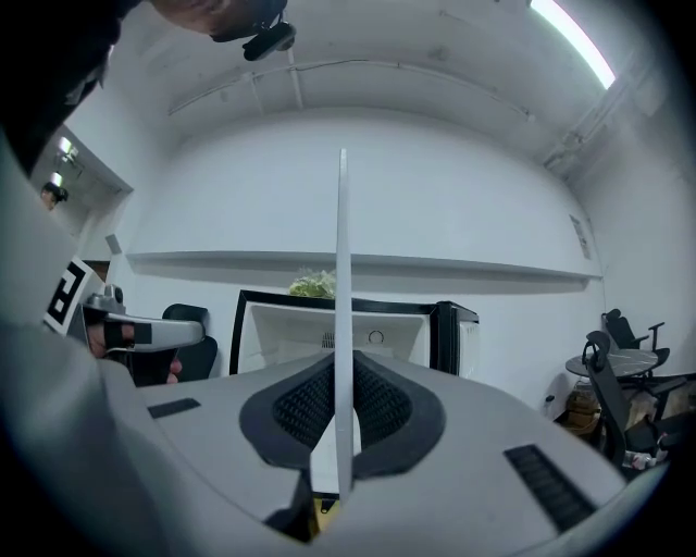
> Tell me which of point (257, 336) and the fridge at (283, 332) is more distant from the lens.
fridge at (283, 332)
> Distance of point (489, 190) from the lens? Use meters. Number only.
0.919
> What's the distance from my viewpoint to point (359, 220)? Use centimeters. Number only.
81.8
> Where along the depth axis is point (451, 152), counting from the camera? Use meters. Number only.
1.022
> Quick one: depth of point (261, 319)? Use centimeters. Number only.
33.7
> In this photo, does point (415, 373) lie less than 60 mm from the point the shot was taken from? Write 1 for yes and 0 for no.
0
